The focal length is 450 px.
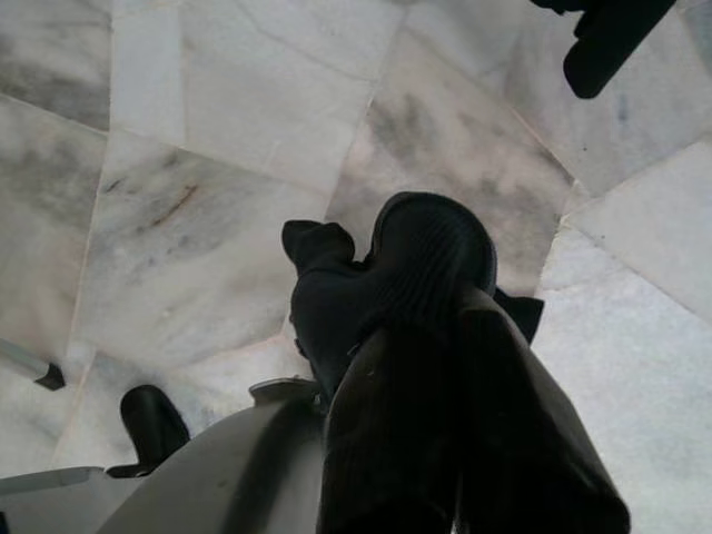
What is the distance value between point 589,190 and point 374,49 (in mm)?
369

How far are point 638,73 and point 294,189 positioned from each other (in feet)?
1.71

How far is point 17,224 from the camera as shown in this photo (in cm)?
65.7

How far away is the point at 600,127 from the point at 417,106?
0.26m

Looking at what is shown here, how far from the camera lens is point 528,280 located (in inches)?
24.75

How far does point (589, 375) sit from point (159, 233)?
63.3 cm

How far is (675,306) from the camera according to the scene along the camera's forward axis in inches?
24.52

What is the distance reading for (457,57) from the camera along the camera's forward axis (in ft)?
2.15

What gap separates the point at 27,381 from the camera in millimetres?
633

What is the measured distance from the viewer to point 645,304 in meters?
0.62

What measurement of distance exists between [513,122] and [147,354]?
61.2 cm

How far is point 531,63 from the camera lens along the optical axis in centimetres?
65.2

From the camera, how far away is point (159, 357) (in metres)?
0.63

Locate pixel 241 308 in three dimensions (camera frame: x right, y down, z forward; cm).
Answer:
(-16.0, 6.6, 63.1)

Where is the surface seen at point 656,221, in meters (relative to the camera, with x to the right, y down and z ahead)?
(0.421, -0.056, 0.632)

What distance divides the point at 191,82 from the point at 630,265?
682 millimetres

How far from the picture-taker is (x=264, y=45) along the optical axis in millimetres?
667

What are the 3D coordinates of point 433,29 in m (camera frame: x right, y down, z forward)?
(0.112, -0.340, 0.660)
